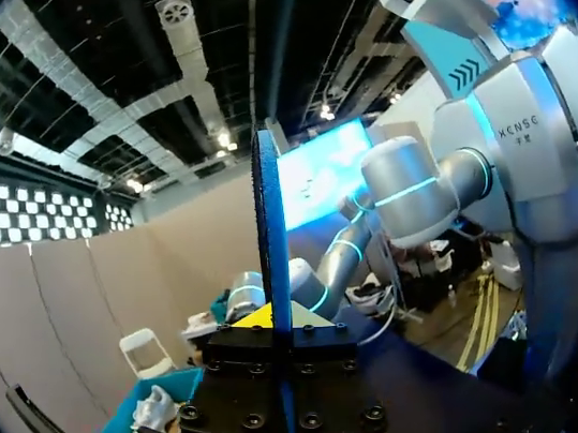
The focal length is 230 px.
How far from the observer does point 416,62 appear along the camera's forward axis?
627.8 cm

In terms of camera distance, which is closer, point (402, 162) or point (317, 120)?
point (402, 162)

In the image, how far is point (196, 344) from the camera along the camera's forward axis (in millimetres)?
1604

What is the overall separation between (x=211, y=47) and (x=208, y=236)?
15.747 feet

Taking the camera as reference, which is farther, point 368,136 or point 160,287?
point 160,287

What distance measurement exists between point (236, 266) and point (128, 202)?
959.2 centimetres

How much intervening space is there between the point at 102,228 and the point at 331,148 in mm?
9621

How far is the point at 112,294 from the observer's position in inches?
68.80

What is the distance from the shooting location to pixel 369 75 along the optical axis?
705.5 centimetres

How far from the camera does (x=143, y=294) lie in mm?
2072

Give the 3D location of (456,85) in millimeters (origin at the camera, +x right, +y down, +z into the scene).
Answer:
(1446, -1128, 1307)

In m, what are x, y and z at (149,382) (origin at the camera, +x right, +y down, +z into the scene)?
(-0.517, 0.620, 0.554)

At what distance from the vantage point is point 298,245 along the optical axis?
221.9cm

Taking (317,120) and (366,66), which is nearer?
(366,66)

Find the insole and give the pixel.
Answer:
(270,210)

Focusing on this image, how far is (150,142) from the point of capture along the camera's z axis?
6.001 metres

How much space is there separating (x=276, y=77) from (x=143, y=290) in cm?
658.6

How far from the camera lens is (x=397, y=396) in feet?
1.217
